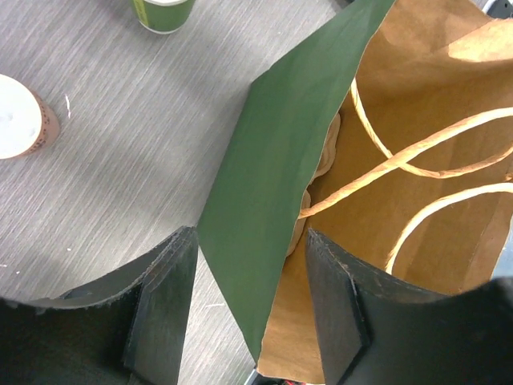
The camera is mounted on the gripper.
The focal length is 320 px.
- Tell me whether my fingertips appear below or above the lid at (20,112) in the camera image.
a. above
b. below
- b. below
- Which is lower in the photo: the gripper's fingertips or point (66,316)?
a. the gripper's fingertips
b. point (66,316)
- b. point (66,316)
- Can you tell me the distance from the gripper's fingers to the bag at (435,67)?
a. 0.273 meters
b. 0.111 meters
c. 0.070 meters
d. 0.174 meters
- d. 0.174 meters
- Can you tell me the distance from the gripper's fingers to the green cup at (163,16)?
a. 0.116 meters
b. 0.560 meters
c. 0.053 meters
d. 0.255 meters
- d. 0.255 meters
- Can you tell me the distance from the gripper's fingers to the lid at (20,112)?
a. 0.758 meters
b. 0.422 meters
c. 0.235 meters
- c. 0.235 meters
